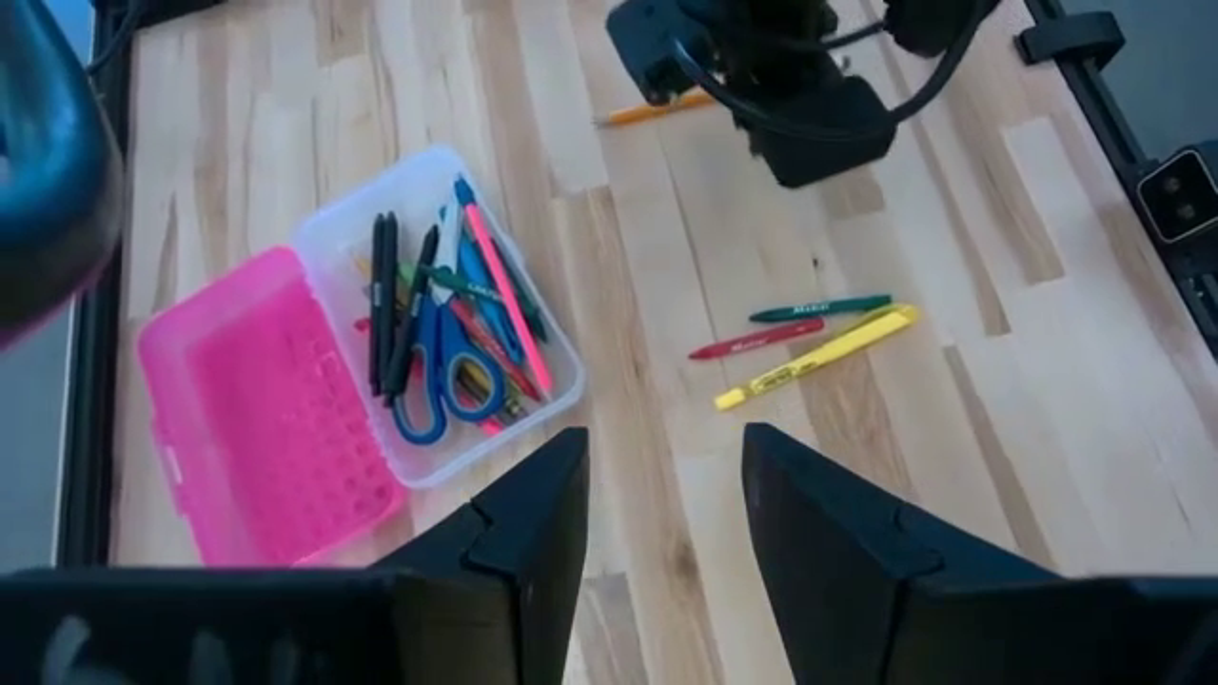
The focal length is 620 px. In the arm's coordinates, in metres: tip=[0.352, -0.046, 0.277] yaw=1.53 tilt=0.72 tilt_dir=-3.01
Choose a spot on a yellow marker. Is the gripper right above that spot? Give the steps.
Yellow marker: pixel (819, 358)
Where the gripper would land: (703, 543)
Gap right in the image ~ 0.078 m
Gap up in the image ~ 0.108 m
Image right, in the arm's axes = (cos(yaw), sin(yaw)) = (cos(1.53), sin(1.53)) = (0.041, 0.999)
Image up, in the arm's axes = (-sin(yaw), cos(yaw)) = (-0.999, 0.041)
Move = gap right * image right + gap up * image up = 0.078 * (0.041, 0.999) + 0.108 * (-0.999, 0.041) = (-0.105, 0.082) m
New position = tip + move = (0.352, -0.046) + (-0.105, 0.082) = (0.247, 0.036) m
Distance to move = sqrt((-0.105)**2 + 0.082**2) = 0.133 m
Lined up (within 0.02 m)? 0.133 >= 0.02, so no
